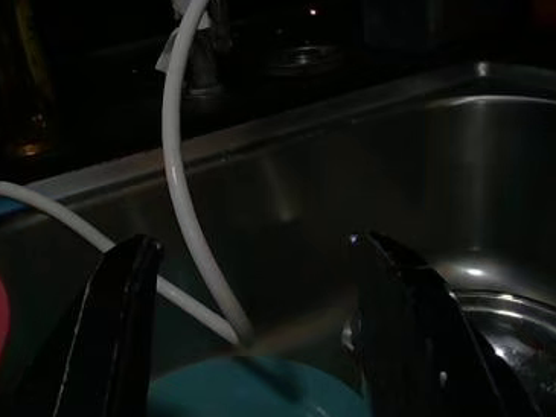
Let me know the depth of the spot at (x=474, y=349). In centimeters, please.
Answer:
Maybe 7.6 centimeters.
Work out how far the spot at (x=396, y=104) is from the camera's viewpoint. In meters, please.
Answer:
0.540 meters or so.
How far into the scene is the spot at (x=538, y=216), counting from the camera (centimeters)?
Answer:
I'd estimate 54.0 centimeters.
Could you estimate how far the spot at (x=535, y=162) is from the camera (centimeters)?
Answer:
Approximately 53.3 centimeters.
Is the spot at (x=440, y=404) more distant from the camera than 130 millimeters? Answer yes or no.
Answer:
No
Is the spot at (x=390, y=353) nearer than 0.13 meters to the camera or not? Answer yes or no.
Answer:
Yes
